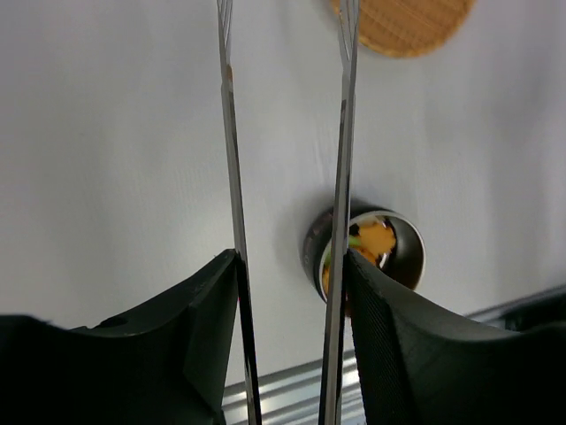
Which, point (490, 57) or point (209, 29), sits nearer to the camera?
point (209, 29)

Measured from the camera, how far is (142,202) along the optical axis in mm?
335

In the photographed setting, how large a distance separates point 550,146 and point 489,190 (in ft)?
0.346

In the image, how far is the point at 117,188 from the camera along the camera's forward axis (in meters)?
0.326

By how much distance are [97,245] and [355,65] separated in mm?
316

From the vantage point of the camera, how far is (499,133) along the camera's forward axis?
16.69 inches

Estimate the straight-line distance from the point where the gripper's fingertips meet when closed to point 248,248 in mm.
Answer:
228

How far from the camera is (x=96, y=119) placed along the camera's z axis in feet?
1.015

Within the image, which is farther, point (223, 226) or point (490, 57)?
point (490, 57)

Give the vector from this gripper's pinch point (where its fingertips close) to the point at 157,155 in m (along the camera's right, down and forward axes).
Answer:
(-0.125, -0.074, 0.180)

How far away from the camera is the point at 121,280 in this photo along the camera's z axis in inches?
13.61

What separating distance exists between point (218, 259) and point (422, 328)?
0.274ft

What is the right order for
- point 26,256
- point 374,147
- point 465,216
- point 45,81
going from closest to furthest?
point 45,81
point 26,256
point 374,147
point 465,216

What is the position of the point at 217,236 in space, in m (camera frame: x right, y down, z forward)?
(-0.073, 0.025, 0.361)

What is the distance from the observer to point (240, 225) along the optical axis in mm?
359

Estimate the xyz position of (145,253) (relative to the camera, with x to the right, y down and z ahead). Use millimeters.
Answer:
(-143, 41, 346)

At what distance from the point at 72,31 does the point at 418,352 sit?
35.7cm

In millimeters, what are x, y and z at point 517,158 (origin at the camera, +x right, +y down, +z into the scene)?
(296, -70, 439)

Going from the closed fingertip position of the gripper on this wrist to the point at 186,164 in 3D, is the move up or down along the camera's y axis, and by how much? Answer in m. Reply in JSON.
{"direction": "up", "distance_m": 0.067}

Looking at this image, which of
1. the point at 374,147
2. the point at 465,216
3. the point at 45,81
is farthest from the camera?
the point at 465,216

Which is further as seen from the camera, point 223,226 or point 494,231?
point 494,231

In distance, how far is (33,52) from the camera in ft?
0.942

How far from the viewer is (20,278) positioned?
322 mm

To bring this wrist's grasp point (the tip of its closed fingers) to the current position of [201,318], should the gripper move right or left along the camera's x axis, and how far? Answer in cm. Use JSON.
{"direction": "left", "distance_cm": 2.3}

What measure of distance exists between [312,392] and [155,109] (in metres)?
0.374

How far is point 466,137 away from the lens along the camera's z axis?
16.25 inches

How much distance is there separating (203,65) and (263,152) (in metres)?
0.098
